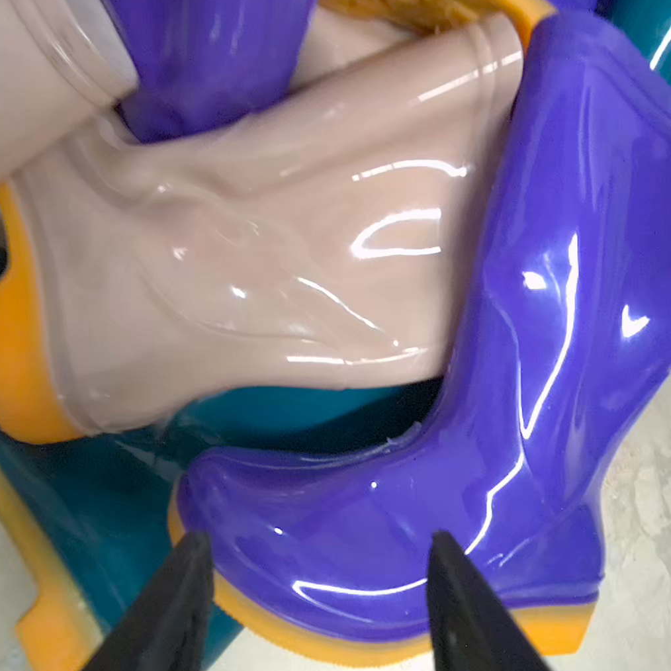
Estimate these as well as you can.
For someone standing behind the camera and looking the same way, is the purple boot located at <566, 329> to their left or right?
right

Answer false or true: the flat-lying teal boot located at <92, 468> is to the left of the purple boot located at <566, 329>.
true

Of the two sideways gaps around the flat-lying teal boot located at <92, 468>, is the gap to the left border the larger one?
no

